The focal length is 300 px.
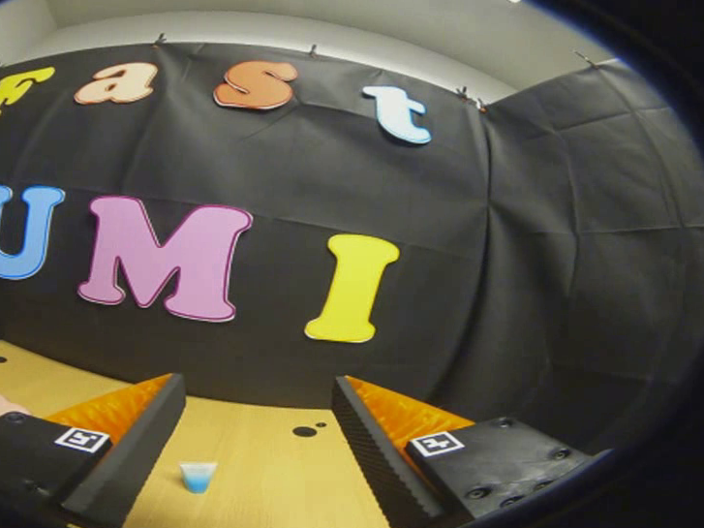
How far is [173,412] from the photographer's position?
3.91 inches

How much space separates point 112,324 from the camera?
0.48 metres

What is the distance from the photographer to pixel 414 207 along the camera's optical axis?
2.332 feet

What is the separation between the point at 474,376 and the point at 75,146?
1292mm

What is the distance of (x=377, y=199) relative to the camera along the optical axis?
26.53 inches

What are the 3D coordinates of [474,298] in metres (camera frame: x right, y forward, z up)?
(0.373, 0.796, -0.105)

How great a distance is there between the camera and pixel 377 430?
9.1 centimetres

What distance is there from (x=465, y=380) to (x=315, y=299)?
1.781 ft

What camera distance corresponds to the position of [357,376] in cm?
69.1

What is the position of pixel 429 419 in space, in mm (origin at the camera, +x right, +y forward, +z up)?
(38, 99, -68)

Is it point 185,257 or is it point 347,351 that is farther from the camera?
point 347,351

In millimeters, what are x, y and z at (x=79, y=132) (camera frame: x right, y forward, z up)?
(-624, 403, 411)

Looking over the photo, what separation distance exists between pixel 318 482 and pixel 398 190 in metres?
0.74

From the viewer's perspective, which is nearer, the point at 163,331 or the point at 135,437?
the point at 135,437

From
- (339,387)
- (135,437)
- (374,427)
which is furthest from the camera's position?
(339,387)

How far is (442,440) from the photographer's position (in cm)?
7.5

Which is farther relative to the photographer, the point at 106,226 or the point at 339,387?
the point at 106,226

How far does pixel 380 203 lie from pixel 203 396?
0.68 metres

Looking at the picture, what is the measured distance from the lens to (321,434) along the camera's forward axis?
589mm

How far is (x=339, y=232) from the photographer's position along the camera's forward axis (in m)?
0.64

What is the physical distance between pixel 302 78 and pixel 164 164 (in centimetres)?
44.4

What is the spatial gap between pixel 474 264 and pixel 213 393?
795mm

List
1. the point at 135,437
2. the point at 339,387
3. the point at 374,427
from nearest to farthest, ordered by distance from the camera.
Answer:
the point at 135,437
the point at 374,427
the point at 339,387
